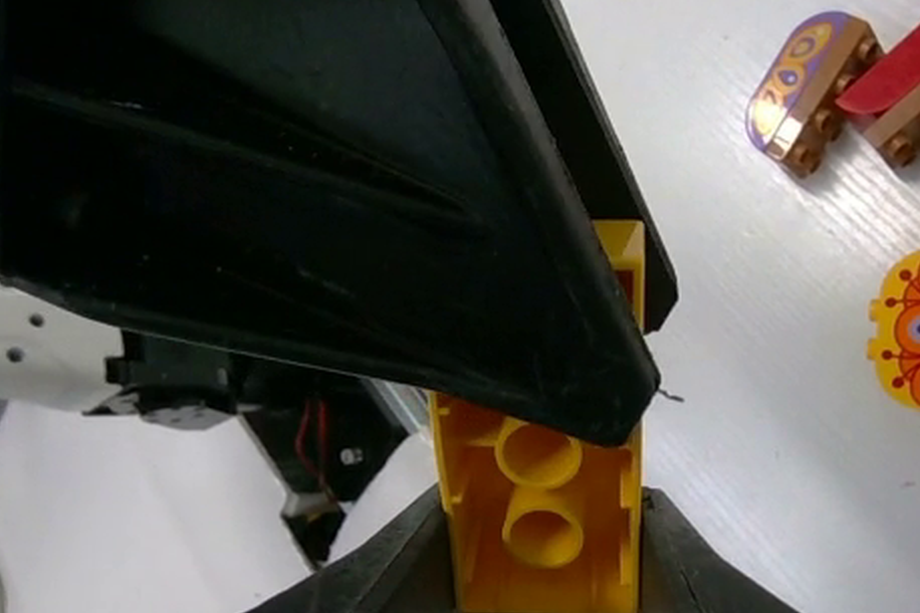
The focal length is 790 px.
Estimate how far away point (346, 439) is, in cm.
50.4
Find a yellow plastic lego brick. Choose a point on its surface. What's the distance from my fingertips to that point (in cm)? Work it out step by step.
Where the fingertips would meet: pixel (548, 503), depth ≈ 14.9 cm
Yellow plastic lego brick: pixel (543, 503), depth ≈ 12.7 cm
Ahead = object depth − fingertip depth = 12.7 − 14.9 = -2.2 cm
Right of the fingertips ≈ 0.0 cm
Down from the fingertips ≈ -0.3 cm
Total distance = √(ahead² + right² + down²) = √((-2.2)² + 0.0² + (-0.3)²) = 2.2 cm
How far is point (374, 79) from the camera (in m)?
0.083
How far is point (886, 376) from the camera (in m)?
0.313
